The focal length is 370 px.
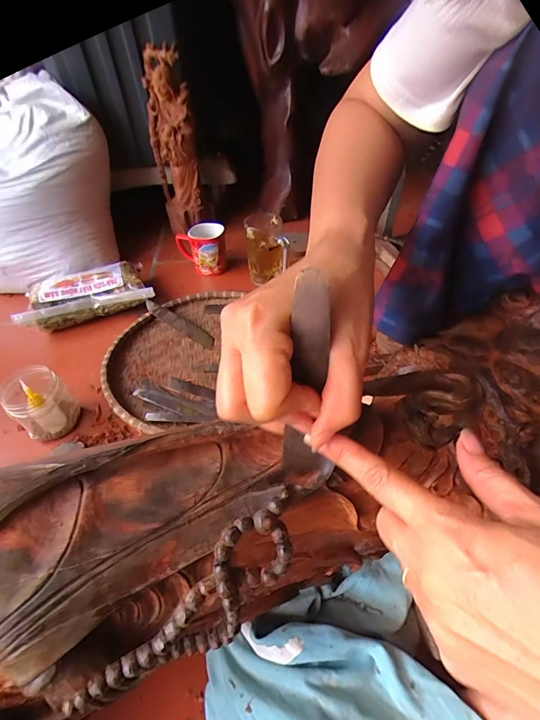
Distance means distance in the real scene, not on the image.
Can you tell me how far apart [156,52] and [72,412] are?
2.309 ft

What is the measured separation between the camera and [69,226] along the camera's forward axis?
30.92 inches

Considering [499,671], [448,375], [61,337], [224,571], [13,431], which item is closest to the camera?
[499,671]

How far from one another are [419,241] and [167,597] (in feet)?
0.964

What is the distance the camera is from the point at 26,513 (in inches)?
7.89

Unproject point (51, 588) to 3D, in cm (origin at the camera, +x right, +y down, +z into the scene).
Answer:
(-10.9, 11.4, 18.6)

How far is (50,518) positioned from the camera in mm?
202

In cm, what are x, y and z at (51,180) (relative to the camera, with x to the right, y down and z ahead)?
(-43.9, -36.1, 75.0)

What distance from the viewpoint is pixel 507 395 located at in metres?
0.260

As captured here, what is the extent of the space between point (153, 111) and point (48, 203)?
293 mm

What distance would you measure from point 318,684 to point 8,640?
232mm

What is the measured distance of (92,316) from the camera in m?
0.715

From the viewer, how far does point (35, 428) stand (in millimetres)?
510

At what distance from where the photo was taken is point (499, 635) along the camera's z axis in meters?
0.139

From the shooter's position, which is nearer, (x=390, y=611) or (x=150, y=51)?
(x=390, y=611)

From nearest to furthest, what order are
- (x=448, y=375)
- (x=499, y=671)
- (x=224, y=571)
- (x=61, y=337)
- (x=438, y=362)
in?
(x=499, y=671) → (x=224, y=571) → (x=448, y=375) → (x=438, y=362) → (x=61, y=337)

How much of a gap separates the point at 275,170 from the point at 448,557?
924 millimetres

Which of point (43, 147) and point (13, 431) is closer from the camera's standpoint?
point (13, 431)

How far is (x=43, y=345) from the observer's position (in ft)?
2.270

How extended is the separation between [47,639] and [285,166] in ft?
3.101

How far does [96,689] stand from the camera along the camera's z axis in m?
0.190

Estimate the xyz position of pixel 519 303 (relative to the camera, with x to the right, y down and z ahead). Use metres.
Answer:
(0.218, -0.049, 0.325)

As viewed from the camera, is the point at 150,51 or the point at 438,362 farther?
the point at 150,51
